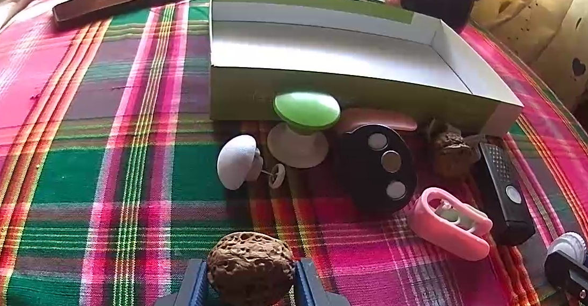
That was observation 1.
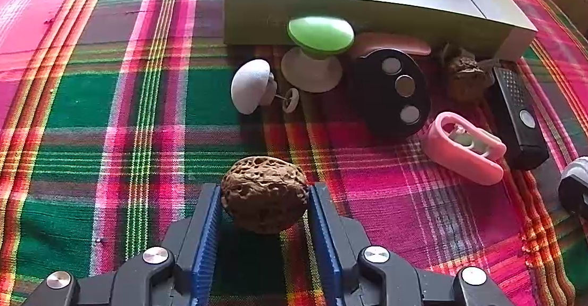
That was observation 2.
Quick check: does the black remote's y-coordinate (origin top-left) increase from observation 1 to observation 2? No.
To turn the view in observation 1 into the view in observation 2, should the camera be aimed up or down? Down.
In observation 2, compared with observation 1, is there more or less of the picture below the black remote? More.
